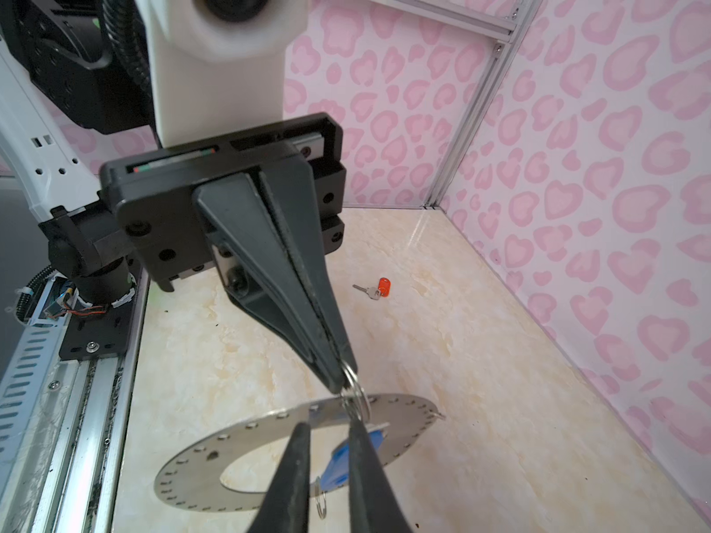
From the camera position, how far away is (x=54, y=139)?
11.25 inches

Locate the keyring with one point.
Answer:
[229,443]

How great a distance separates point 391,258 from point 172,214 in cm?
57.2

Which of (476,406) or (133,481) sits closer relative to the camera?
(133,481)

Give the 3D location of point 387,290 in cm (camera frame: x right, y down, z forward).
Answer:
(5.8, 4.3, 57.8)

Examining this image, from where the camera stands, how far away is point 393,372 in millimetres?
463

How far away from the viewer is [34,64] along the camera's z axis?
6.49 inches

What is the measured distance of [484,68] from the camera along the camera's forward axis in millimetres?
736

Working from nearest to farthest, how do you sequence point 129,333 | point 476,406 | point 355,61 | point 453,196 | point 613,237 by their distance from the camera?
point 129,333
point 476,406
point 613,237
point 355,61
point 453,196

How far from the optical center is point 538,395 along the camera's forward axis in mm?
513

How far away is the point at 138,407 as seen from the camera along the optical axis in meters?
0.329

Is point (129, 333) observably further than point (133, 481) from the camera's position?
Yes

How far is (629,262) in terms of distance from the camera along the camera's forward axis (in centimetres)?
53.8

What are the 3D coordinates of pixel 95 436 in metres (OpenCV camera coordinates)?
(-0.283, 0.173, 0.299)

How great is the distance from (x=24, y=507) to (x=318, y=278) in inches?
15.11

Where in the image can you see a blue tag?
(337,461)

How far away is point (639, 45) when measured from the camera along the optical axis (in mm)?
524

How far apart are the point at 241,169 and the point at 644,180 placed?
0.655 metres

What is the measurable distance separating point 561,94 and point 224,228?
75.4 cm
